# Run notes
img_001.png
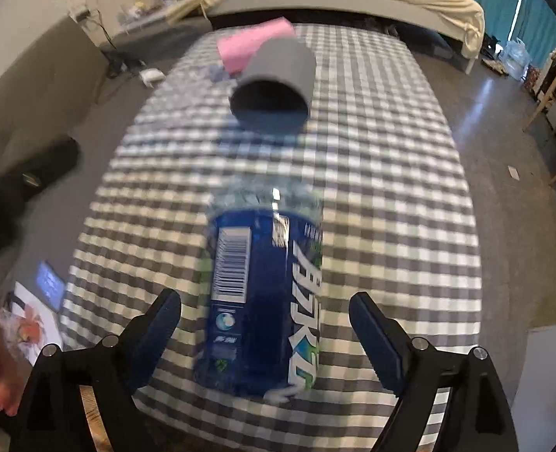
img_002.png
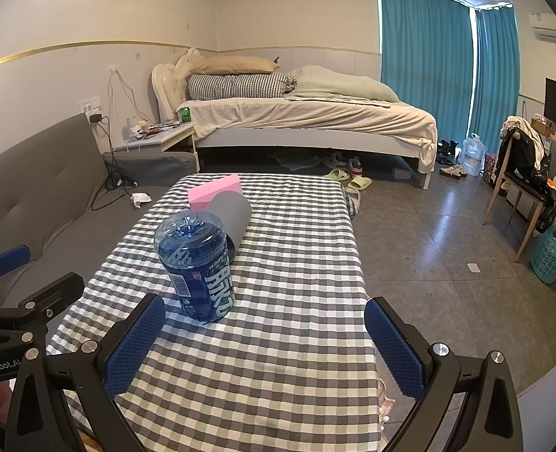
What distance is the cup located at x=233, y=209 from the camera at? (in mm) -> About 330 mm
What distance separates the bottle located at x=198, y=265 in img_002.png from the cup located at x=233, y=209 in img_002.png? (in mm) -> About 142 mm
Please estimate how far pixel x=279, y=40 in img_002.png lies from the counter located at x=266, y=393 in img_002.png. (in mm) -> About 3368 mm
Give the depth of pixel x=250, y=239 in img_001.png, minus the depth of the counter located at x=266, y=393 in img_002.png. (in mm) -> -73 mm
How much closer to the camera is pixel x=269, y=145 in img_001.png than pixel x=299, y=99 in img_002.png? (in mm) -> 1318 mm
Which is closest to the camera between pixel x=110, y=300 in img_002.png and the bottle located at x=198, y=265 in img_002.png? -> The bottle located at x=198, y=265 in img_002.png
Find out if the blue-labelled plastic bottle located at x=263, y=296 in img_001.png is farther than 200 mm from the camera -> No
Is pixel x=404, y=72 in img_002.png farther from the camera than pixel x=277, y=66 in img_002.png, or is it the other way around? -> Pixel x=404, y=72 in img_002.png
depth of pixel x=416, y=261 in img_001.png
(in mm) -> About 161 mm
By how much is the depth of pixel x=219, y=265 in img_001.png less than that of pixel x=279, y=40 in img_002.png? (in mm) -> 2301 mm
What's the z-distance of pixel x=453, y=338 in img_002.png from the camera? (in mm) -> About 669 mm
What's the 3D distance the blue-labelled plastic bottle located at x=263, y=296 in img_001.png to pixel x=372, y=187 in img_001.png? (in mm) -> About 139 mm
